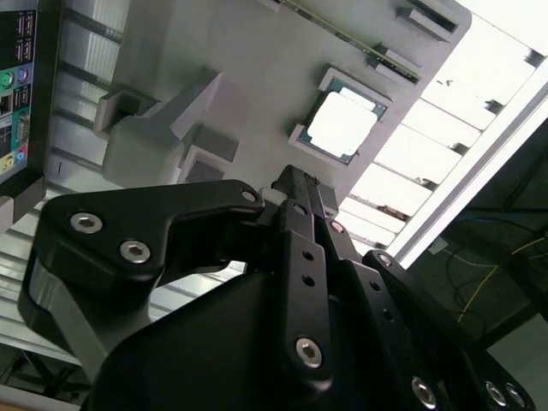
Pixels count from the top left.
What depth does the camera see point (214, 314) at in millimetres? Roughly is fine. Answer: 71 mm
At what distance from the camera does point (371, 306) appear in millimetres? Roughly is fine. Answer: 83 mm
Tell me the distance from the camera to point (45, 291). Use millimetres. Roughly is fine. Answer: 73 mm
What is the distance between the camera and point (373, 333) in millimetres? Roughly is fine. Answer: 76 mm
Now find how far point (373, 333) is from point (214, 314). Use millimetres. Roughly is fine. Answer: 36 mm
